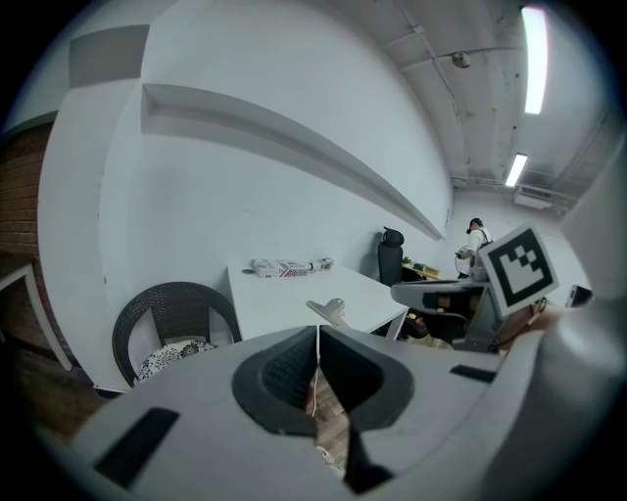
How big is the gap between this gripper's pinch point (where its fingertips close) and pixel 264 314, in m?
0.347

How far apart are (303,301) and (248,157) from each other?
726mm

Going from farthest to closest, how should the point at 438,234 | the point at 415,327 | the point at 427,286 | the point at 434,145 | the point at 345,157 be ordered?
1. the point at 438,234
2. the point at 434,145
3. the point at 415,327
4. the point at 345,157
5. the point at 427,286

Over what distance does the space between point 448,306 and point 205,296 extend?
33.47 inches

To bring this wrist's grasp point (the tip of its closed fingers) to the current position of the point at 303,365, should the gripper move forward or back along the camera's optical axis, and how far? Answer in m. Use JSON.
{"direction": "back", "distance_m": 0.026}

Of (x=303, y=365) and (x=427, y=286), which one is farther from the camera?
(x=427, y=286)

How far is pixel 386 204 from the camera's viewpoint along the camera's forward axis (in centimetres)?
142.4

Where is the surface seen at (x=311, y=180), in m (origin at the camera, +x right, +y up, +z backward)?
(-0.024, 0.434, -0.867)

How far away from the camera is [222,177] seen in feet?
1.936

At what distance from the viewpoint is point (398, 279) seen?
1404 mm

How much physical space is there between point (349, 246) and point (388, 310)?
71.2cm

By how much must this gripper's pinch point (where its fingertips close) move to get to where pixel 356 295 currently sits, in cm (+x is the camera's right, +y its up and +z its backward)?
(18.3, -15.6, -54.7)

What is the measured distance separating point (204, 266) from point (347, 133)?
107.9cm

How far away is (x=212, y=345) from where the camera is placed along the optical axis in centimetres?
57.5

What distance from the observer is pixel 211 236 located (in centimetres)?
61.8

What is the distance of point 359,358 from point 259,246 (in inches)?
30.63

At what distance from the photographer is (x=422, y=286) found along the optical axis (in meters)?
0.152

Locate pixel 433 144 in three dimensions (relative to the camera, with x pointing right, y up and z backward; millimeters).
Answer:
(2028, 1818, -1792)

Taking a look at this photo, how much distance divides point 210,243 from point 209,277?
0.175m

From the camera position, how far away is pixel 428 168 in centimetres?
170.1

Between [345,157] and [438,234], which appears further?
[438,234]

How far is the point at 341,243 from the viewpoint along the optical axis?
1.134m

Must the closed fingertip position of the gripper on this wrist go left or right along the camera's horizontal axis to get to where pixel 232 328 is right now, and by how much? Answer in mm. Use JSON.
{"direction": "left", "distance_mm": 384}

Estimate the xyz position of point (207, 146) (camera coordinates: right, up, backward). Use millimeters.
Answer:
(-497, 481, -507)

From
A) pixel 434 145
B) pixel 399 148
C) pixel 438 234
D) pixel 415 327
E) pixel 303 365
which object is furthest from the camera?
pixel 438 234

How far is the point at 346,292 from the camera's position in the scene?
2.190 ft

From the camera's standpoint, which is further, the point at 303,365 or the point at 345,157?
the point at 345,157
